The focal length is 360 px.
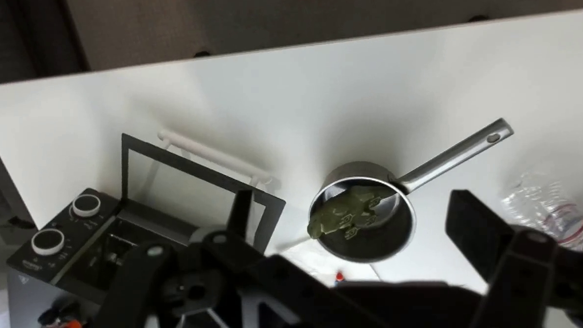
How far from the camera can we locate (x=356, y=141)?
564mm

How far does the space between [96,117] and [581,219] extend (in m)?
0.792

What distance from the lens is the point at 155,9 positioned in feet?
4.385

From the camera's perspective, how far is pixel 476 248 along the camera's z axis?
0.137 metres

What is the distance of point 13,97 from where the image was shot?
0.663m

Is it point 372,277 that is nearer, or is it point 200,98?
point 200,98

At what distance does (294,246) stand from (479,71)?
0.418 m

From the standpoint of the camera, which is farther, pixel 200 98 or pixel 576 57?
pixel 200 98

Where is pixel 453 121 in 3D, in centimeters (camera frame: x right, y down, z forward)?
(23.2, -6.1, 52.2)

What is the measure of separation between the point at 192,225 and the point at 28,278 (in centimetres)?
26.7

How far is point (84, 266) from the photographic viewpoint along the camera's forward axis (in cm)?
61.2

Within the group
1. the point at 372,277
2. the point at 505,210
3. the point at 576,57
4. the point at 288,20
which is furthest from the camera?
the point at 288,20

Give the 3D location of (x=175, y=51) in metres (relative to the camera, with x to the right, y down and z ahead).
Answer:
(-0.449, -0.435, 1.389)

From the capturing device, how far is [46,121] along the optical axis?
0.670 meters

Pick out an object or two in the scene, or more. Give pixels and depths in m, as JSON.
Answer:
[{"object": "handle", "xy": [452, 155], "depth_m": 0.438}]

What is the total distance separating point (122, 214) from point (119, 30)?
3.315ft

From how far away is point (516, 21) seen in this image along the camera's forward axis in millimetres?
451

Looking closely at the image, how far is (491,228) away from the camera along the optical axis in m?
0.128
